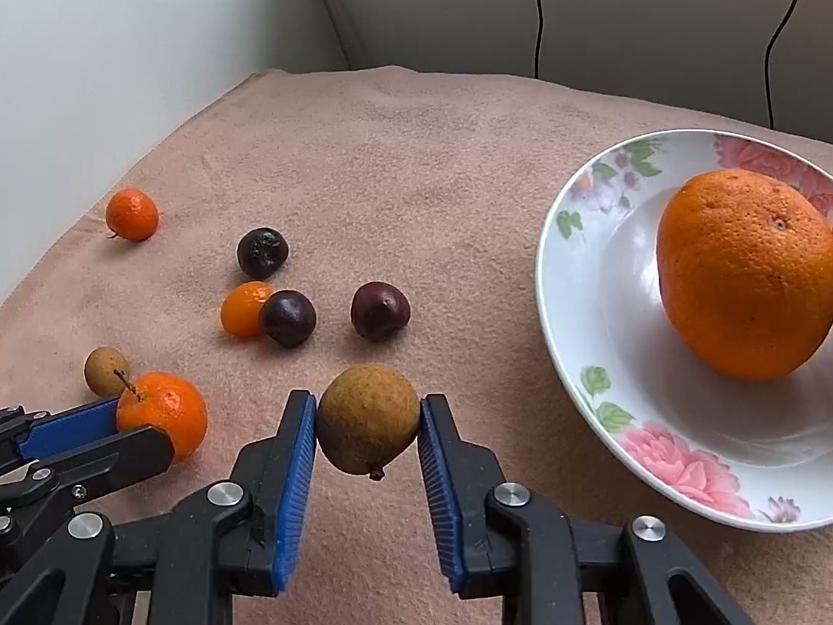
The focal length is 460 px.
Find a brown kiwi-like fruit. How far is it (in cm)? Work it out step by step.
Location: (368, 413)
Edges: (330, 461), (402, 375)
Apparent size = √((402 − 330)² + (461 − 375)²) = 112 px
True size ≈ 2.8 cm
Depth = focal length × true size ÷ apparent size = 460 × 2.8 ÷ 112 = 11.5 cm
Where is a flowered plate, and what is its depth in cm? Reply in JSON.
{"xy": [711, 444], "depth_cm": 10.7}
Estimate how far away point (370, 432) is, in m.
0.106
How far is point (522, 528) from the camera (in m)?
0.068
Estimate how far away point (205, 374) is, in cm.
20.5
